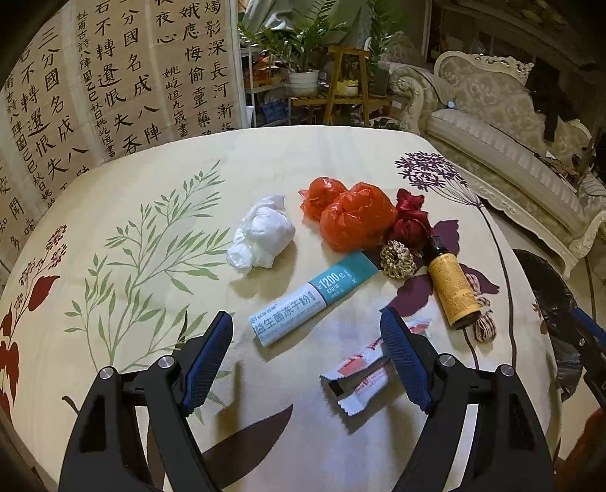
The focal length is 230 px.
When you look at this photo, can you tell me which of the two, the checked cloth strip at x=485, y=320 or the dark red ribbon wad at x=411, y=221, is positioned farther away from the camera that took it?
The dark red ribbon wad is further away.
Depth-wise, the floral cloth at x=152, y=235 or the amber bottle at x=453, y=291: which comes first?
Should be the amber bottle.
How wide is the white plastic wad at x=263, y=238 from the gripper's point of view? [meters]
Around 0.035 m across.
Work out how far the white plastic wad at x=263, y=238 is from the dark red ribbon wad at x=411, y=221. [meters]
Somewhere around 0.107 m.
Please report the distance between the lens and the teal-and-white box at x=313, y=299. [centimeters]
The depth is 13.8 cm.
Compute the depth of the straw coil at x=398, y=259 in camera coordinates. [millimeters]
It's 155 mm away.
